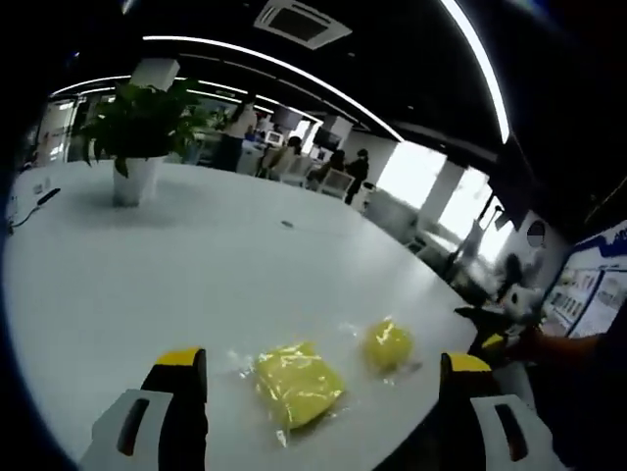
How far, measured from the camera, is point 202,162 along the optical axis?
2455 millimetres

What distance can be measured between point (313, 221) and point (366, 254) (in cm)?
23.1

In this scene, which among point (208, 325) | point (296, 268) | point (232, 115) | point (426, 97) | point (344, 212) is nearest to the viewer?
point (208, 325)

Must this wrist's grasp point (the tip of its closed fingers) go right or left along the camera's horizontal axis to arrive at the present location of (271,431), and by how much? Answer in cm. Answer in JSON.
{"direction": "left", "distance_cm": 5.1}

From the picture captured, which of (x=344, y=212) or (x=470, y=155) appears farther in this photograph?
(x=470, y=155)

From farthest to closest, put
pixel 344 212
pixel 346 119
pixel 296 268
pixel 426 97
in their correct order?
pixel 346 119 → pixel 426 97 → pixel 344 212 → pixel 296 268

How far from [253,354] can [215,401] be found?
0.272ft

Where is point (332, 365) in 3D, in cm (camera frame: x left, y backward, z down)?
(-1.1, -26.3, 15.2)

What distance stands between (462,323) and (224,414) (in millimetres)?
711

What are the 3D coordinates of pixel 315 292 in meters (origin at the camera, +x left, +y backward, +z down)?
(0.016, -0.398, 0.070)

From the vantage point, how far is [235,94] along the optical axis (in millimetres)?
4734

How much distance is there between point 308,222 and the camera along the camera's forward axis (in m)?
0.73

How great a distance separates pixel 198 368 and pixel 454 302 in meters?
0.84

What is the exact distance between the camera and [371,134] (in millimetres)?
5834

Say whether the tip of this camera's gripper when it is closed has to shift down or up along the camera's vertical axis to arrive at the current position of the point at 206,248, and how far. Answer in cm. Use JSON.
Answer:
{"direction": "up", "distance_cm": 6.5}

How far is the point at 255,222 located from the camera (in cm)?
54.9

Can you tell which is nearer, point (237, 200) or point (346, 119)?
point (237, 200)

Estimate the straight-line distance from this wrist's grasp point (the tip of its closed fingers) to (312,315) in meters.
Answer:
0.22

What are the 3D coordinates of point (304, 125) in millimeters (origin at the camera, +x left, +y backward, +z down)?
(684, -5995, -4426)

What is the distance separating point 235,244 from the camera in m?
0.41

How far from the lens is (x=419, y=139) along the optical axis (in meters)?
4.57

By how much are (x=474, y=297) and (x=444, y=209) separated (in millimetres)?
4468

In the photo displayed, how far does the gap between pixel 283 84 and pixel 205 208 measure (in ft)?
19.55

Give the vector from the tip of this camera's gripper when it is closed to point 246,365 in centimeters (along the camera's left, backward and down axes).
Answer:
(9.0, -8.5, 7.8)

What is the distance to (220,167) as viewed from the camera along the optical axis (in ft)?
7.58

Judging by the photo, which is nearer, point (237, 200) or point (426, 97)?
point (237, 200)

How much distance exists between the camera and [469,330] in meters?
0.54
